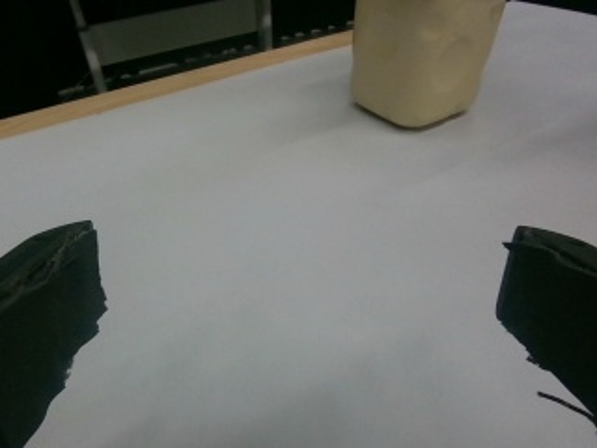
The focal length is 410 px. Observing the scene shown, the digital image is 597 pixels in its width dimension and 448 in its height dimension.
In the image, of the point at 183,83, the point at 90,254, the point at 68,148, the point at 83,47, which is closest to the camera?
the point at 90,254

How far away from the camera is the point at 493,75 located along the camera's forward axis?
407 millimetres

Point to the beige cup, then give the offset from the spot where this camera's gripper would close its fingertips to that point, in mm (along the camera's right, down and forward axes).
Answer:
(424, 56), offset (86, -121, 169)

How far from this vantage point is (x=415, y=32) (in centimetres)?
27.6

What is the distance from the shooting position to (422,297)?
0.203m

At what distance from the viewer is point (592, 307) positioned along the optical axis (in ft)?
0.234

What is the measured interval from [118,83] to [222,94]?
5.745 ft

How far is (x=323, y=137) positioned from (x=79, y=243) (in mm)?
262

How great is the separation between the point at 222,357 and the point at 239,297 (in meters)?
0.033

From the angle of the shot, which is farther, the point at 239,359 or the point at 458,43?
the point at 458,43

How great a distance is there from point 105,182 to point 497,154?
27.9 cm

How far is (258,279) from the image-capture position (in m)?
0.209

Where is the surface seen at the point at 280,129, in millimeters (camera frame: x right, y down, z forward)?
(-15, -76, 329)

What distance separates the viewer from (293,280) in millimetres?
209

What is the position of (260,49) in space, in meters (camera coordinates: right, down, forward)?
(-0.177, -0.799, 1.844)

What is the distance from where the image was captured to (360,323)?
0.625ft

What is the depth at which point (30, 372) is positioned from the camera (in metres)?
0.063

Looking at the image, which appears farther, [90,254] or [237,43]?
[237,43]
